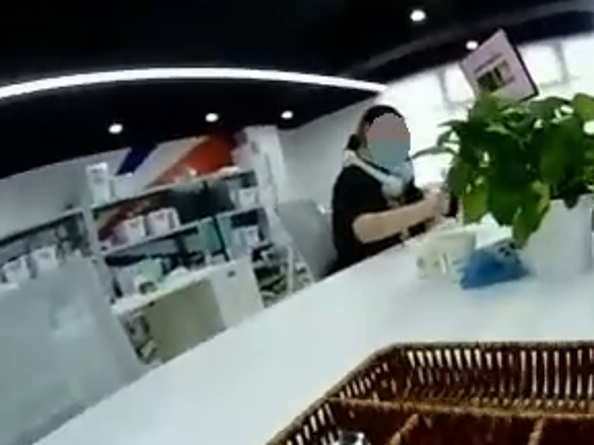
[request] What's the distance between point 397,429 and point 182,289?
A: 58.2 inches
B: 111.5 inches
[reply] B: 111.5 inches
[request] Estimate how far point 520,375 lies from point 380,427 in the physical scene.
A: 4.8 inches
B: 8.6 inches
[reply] A: 4.8 inches
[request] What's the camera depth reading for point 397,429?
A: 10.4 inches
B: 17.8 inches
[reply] A: 10.4 inches
